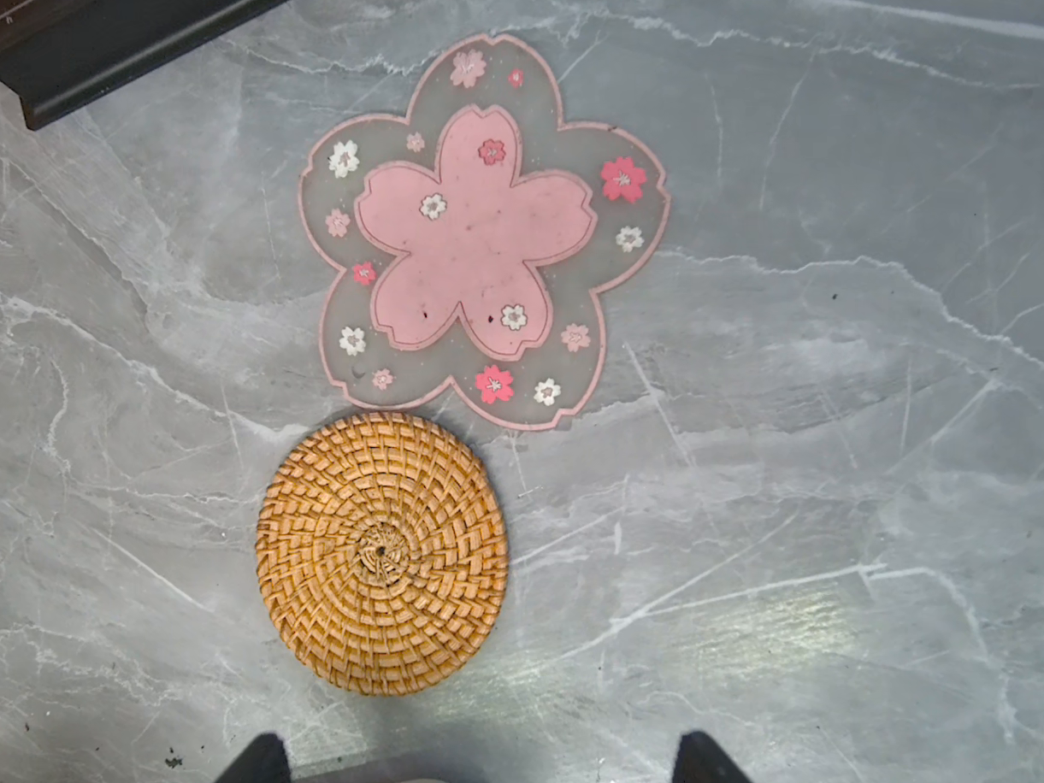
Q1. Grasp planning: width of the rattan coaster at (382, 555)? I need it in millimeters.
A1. About 104 millimeters across.

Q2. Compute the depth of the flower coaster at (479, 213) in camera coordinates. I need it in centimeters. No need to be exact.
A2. Looks like 24 centimeters.

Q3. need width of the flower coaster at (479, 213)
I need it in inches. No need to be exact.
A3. It measures about 5 inches.

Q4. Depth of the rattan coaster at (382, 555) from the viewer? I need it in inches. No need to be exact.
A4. 9 inches, roughly.

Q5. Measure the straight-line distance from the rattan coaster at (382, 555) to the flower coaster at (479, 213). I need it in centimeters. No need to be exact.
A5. It comes to 14 centimeters.

